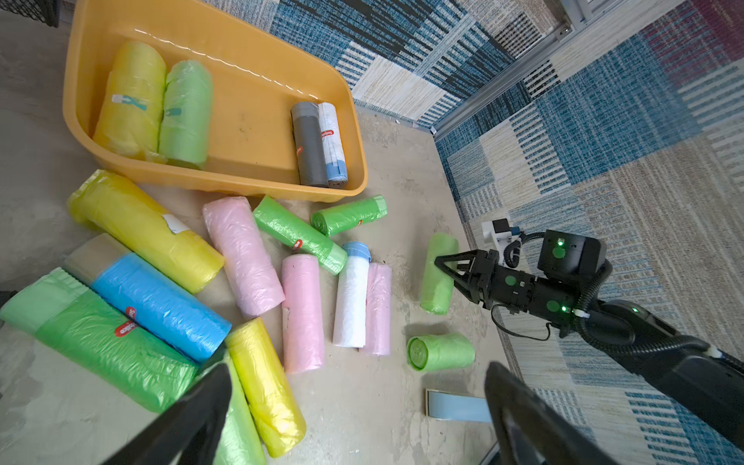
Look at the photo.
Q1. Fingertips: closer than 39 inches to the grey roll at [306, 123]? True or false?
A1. True

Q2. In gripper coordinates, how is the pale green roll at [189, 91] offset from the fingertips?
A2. Left by 8.0 inches; up by 3.2 inches; forward by 11.2 inches

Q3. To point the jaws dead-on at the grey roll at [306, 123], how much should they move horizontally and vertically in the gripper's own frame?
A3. Left by 3.4 inches; up by 1.4 inches

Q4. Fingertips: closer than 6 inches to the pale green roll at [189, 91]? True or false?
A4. False

